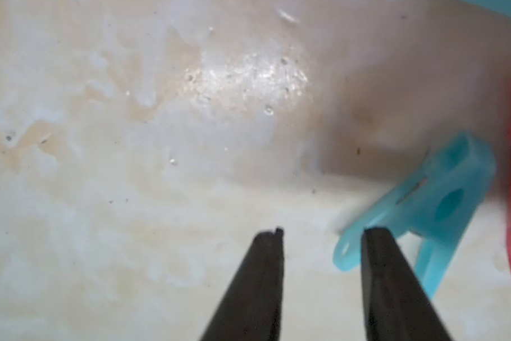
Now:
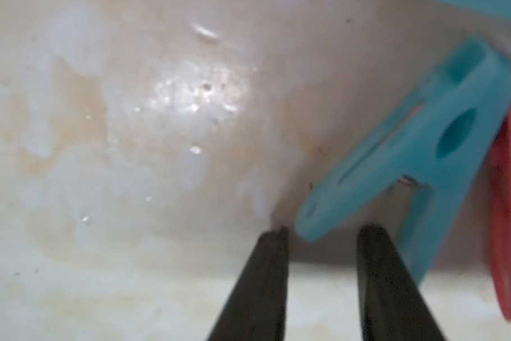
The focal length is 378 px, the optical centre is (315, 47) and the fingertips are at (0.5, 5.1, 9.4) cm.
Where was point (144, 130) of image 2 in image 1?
[230, 92]
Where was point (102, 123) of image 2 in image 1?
[197, 83]
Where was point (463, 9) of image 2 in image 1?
[498, 14]
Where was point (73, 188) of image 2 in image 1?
[167, 134]
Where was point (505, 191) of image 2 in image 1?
out of view
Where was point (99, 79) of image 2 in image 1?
[201, 48]
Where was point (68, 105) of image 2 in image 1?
[173, 67]
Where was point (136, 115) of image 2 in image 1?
[225, 79]
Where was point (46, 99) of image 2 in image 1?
[156, 60]
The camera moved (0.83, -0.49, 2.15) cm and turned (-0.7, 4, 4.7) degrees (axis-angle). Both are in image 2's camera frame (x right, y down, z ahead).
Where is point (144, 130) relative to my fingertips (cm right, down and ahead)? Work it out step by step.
Match in image 1: (230, 92)
Lens distortion: small
Corrected for the turn = (230, 92) rotated by (0.7, -4, -4.7) degrees = (206, 96)
Parallax in x = 206 - 144 = 62 px
Pixels from centre = 206 - 315 = -109 px
Depth = (focal length × move right - pixels from centre × move ahead) / parallax = (378 × 0.83 - (-109) × 2.15) / 62 = (313.74 - (-234.35)) / 62 = 548.09 / 62 = 8.8 cm
Right of the camera = (x - centre x) × depth / focal length = (144 - 315) × 8.8 / 378 = -4.0 cm
Down from the camera = (y - centre y) × depth / focal length = (130 - 47) × 8.8 / 378 = 1.9 cm
Offset = (right, down, depth) - fingertips = (-4.0, 1.9, 8.8) - (0.5, 5.1, 9.4) = (-4.5, -3.2, -0.6) cm
Would closing now pinch that exact spot? no
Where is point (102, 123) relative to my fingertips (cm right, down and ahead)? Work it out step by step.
Match in image 1: (197, 83)
Lens distortion: small
Corrected for the turn = (197, 83) rotated by (0.7, -4, -4.7) degrees = (171, 90)
Parallax in x = 171 - 102 = 69 px
Pixels from centre = 171 - 315 = -144 px
Depth = (focal length × move right - pixels from centre × move ahead) / parallax = (378 × 0.83 - (-144) × 2.15) / 69 = (313.74 - (-309.6)) / 69 = 623.34 / 69 = 9.0 cm
Right of the camera = (x - centre x) × depth / focal length = (102 - 315) × 9.0 / 378 = -5.1 cm
Down from the camera = (y - centre y) × depth / focal length = (123 - 47) × 9.0 / 378 = 1.8 cm
Offset = (right, down, depth) - fingertips = (-5.1, 1.8, 9.0) - (0.5, 5.1, 9.4) = (-5.6, -3.3, -0.4) cm
Would closing now pinch that exact spot? no
